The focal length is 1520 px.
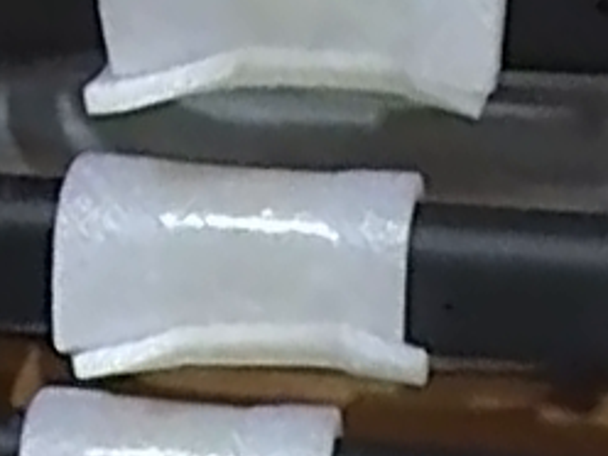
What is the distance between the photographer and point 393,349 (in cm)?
34.3

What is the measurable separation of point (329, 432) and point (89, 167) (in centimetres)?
10.0

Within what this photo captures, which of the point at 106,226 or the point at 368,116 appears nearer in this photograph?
the point at 106,226

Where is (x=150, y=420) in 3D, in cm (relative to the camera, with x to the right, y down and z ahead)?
(-4.0, 5.1, 40.3)

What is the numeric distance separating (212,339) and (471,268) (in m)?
0.061

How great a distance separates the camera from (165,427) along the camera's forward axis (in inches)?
15.80

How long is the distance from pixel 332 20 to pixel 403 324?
80mm

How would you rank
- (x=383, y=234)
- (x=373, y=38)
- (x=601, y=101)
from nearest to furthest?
(x=373, y=38)
(x=383, y=234)
(x=601, y=101)

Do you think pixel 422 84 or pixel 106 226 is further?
pixel 106 226

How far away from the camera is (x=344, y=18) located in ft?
0.959

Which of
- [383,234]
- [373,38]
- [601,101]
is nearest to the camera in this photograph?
[373,38]

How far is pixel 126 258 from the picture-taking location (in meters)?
0.339

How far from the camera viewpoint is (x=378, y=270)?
33.7 cm

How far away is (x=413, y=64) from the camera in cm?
29.3

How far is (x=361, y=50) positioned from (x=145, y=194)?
0.074 meters

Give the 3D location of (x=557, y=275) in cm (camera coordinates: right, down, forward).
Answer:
(5.7, 1.1, 34.4)

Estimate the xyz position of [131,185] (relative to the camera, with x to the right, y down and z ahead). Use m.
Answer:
(-0.039, -0.010, 0.345)

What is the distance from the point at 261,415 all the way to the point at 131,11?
13.9 cm

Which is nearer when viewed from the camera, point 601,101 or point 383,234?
point 383,234

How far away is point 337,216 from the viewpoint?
1.111ft

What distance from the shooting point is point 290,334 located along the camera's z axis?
34.3 centimetres

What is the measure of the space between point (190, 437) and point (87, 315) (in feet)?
0.233

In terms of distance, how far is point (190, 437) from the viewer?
400 mm
